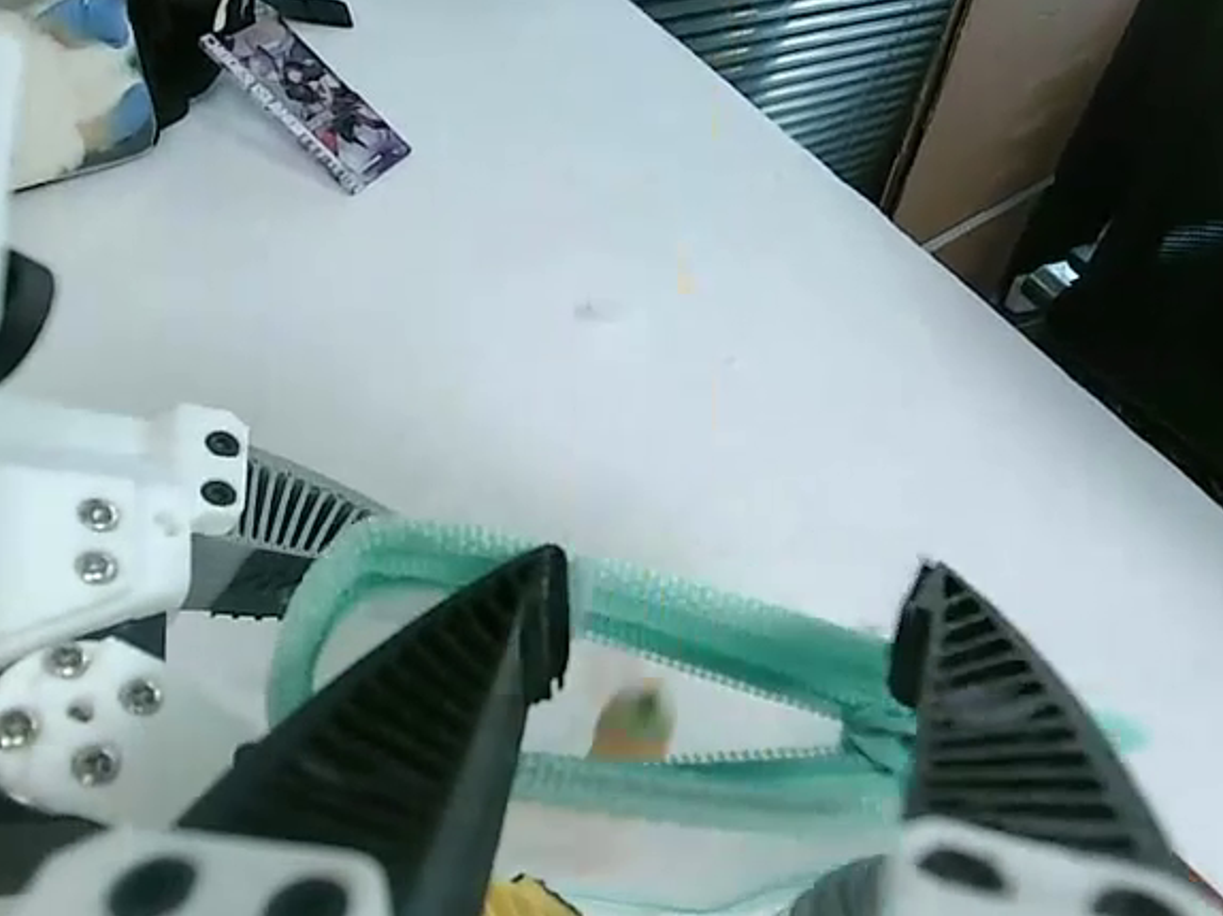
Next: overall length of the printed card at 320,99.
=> 96mm.
